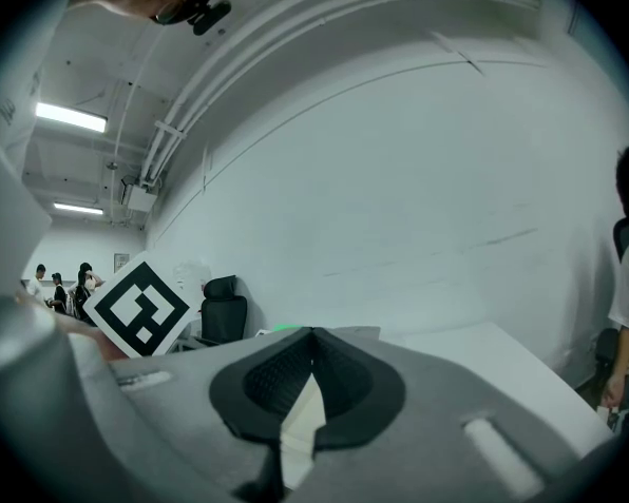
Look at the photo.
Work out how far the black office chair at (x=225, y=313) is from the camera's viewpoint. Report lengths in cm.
94.3 centimetres
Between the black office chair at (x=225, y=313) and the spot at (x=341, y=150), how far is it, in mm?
1216 millimetres
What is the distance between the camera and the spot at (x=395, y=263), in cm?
61.7 centimetres
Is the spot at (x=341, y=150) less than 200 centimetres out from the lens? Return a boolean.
true
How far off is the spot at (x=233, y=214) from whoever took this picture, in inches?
44.4 inches
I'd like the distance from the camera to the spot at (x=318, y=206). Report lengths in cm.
79.7 centimetres
